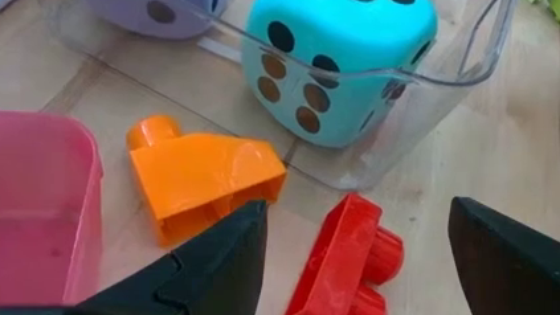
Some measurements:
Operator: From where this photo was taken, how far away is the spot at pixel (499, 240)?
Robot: approx. 7.7 cm
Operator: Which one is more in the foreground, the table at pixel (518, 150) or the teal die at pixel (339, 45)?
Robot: the teal die
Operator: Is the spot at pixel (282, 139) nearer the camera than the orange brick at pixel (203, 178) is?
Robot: no
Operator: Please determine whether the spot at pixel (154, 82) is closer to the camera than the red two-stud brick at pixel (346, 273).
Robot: no
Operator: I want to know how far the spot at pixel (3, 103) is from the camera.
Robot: approx. 23.7 cm
